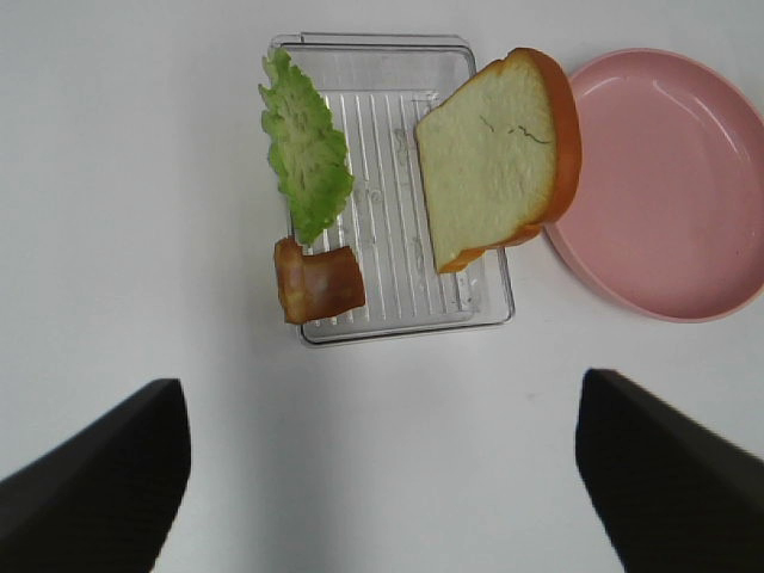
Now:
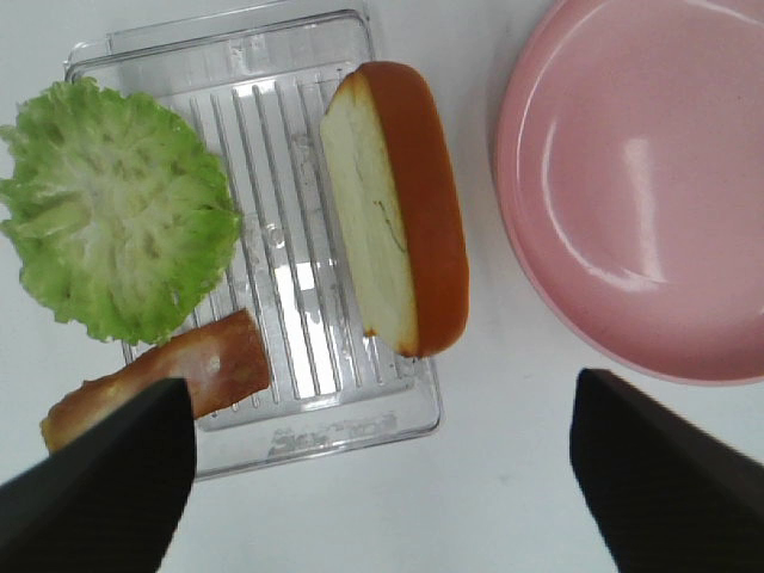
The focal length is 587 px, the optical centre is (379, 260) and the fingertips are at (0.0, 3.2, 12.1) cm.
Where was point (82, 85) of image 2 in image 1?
[287, 56]
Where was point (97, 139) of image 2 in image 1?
[288, 93]
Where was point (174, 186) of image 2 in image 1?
[317, 146]
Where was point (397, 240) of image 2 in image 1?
[539, 139]
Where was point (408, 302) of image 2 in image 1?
[546, 177]
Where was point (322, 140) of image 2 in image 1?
[419, 133]
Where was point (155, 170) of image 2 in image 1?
[309, 130]
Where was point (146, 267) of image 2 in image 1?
[299, 193]
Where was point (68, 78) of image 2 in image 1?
[277, 50]
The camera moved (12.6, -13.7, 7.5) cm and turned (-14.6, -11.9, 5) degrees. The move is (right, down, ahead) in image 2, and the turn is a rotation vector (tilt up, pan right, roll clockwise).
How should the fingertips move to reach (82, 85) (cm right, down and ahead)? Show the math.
Same point in image 1: (287, 56)
Lens distortion: small
Corrected for the turn = (287, 56) rotated by (14.6, 11.9, -5) degrees = (380, -123)
Parallax in x = 380 - 82 = 298 px
Pixels from centre = 380 - 379 = 1 px
Depth = (focal length * move right - pixels from centre * move ahead) / parallax = (587 * 12.6 - 1 * 7.5) / 298 = (7396.2 - 7.5) / 298 = 7388.7 / 298 = 24.8 cm
Right of the camera: about -12.4 cm
Down from the camera: about -7.3 cm
From the fingertips = (right, down, depth) - fingertips = (-12.4, -7.3, 24.8) - (0.0, 3.2, 12.1) = (-12.4, -10.5, 12.7) cm
Between the fingers? no
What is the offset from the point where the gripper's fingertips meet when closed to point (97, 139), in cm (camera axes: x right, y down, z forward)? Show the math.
Same point in image 1: (288, 93)
Lens distortion: small
Corrected for the turn = (288, 93) rotated by (14.6, 11.9, -5) degrees = (385, -78)
Parallax in x = 385 - 97 = 288 px
Pixels from centre = 385 - 379 = 6 px
Depth = (focal length * move right - pixels from centre * move ahead) / parallax = (587 * 12.6 - 6 * 7.5) / 288 = (7396.2 - 45) / 288 = 7351.2 / 288 = 25.5 cm
Right of the camera = (x - centre x) * depth / focal length = (97 - 379) * 25.5 / 587 = -12.3 cm
Down from the camera = (y - centre y) * depth / focal length = (139 - 260) * 25.5 / 587 = -5.3 cm
From the fingertips = (right, down, depth) - fingertips = (-12.3, -5.3, 25.5) - (0.0, 3.2, 12.1) = (-12.3, -8.5, 13.4) cm
Between the fingers? no
